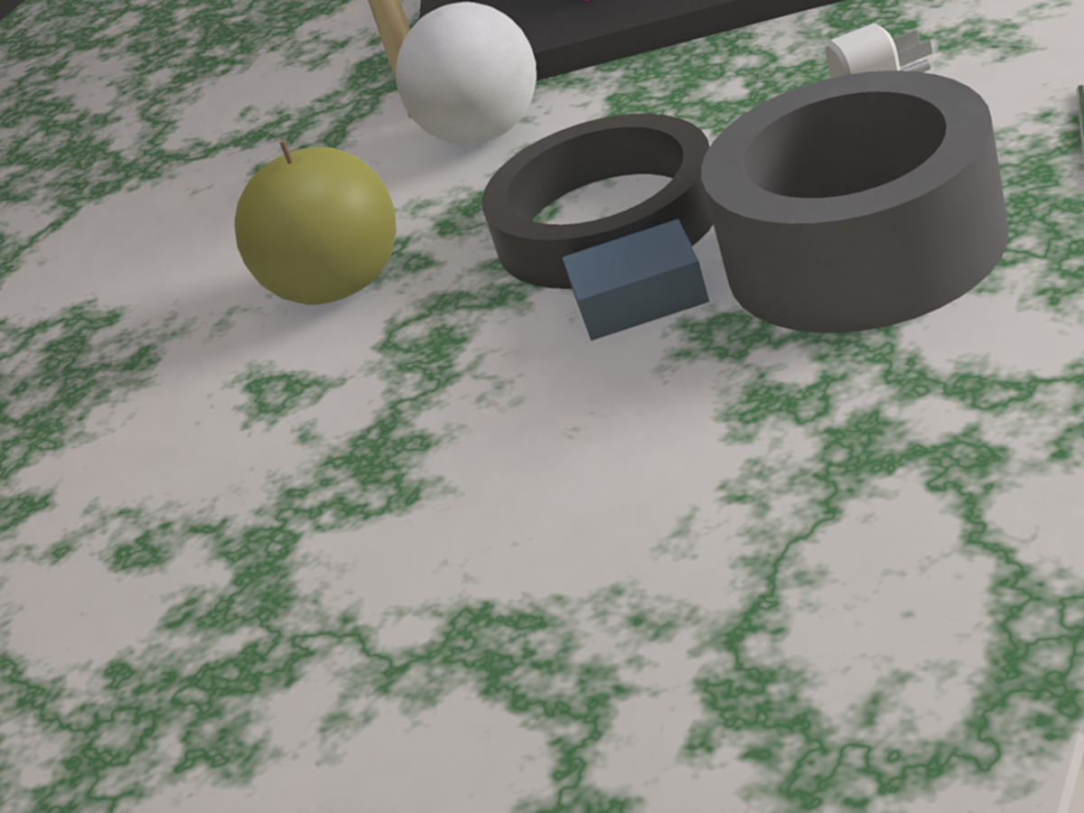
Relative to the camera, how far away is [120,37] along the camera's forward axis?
114.2 cm

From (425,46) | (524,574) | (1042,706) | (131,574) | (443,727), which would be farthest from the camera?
(425,46)

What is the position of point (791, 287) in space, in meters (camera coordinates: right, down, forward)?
(0.091, -0.043, 0.692)

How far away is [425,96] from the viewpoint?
2.828ft

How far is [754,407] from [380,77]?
39.5cm

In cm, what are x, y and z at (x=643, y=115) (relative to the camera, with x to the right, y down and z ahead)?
(4.4, -12.6, 82.3)

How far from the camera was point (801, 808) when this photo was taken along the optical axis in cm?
52.1

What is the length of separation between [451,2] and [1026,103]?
13.48 inches

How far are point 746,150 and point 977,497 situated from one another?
18.5cm

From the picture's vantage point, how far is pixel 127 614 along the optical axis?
676 mm

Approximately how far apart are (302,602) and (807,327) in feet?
0.687

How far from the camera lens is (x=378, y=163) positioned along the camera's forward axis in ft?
2.986

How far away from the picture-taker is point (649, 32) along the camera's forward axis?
92.2 cm

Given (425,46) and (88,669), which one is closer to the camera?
(88,669)

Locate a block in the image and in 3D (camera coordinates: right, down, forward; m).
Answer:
[636, 279], at (0.036, -0.048, 0.726)

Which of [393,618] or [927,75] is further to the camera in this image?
[927,75]

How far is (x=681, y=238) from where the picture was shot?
0.741 m

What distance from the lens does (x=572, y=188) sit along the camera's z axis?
83.6 cm
